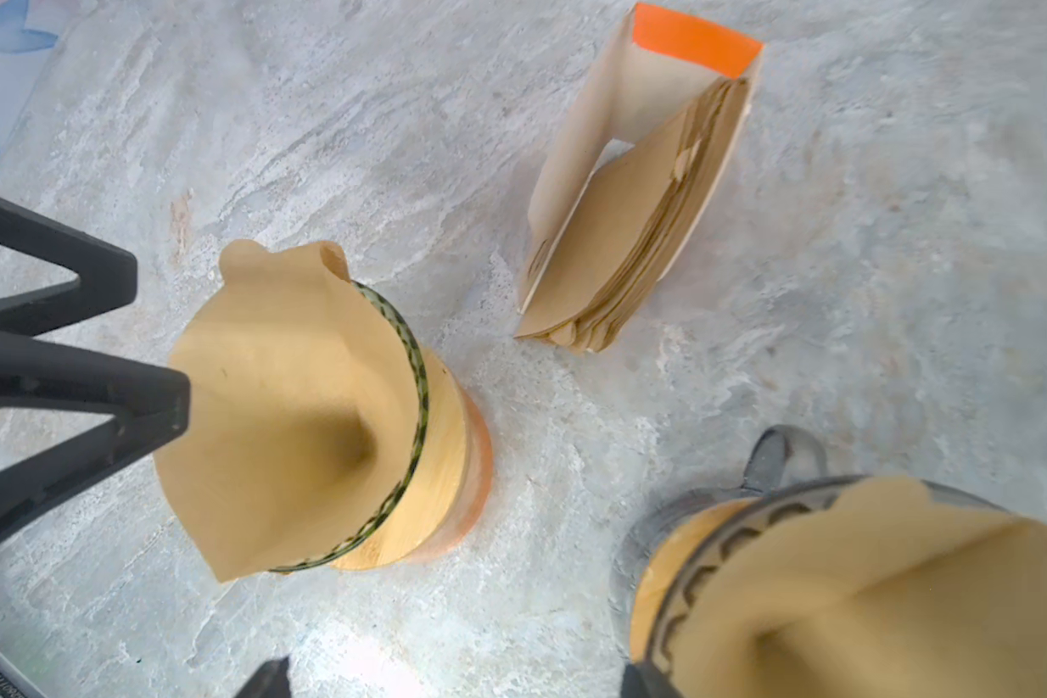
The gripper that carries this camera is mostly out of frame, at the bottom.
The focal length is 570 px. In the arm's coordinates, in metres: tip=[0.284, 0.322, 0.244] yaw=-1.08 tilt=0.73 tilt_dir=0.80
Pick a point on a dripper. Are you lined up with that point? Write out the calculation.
Dripper: at (439, 466)
Going straight down, the gripper lands at: (559, 560)
Gap right in the picture ~ -0.040 m
Gap up in the picture ~ 0.043 m
Picture right, in the arm's axes = (cos(yaw), sin(yaw)) = (cos(-1.08), sin(-1.08)) = (0.471, -0.882)
Picture up, in the arm's axes = (-sin(yaw), cos(yaw)) = (0.882, 0.471)
Move = gap right * picture right + gap up * picture up = -0.040 * (0.471, -0.882) + 0.043 * (0.882, 0.471) = (0.019, 0.056) m
Target = tip + move = (0.284, 0.322) + (0.019, 0.056) = (0.303, 0.378) m
Distance to move = sqrt(0.019**2 + 0.056**2) = 0.059 m
Lined up (within 0.02 m)? 0.059 >= 0.02, so no
